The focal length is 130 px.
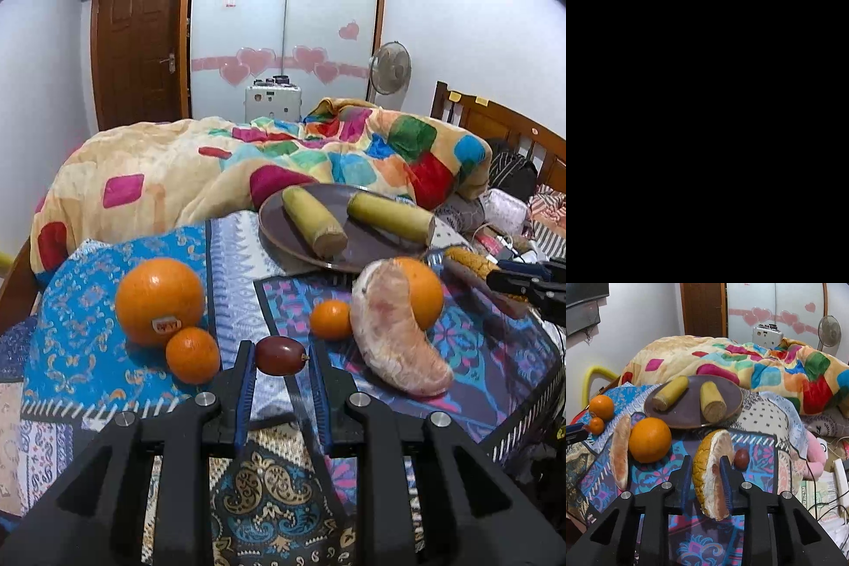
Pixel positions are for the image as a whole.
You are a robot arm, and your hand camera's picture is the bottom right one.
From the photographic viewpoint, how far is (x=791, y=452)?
308 millimetres

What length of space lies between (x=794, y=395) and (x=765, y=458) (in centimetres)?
35.2

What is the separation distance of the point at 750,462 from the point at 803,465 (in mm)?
268

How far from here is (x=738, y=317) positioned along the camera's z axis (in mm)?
1408

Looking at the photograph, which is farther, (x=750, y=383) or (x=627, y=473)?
(x=750, y=383)

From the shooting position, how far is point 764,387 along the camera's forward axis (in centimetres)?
43.7

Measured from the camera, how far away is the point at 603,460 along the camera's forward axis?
0.553 feet

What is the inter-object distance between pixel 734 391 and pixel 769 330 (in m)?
1.496

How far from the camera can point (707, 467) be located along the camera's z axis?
0.323 feet

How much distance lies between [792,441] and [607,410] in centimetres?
46.9

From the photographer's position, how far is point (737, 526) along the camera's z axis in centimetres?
10.9

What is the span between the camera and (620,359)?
3.854 ft

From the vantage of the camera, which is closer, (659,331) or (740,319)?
(740,319)

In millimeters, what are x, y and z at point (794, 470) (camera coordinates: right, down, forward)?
(237, 124, 295)

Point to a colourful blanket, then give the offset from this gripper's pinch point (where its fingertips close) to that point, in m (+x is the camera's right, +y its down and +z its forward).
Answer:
(773,370), offset (0.270, -0.260, 0.339)

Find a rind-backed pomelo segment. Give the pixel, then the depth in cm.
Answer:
[708,474], 9.5 cm

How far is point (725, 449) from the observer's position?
122 mm

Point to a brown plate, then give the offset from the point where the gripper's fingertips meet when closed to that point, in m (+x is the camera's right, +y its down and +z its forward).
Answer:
(687,418), offset (-0.033, -0.050, 0.098)

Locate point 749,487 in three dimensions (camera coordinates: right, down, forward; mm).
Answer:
(26, 38, 73)

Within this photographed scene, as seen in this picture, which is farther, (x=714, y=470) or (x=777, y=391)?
(x=777, y=391)
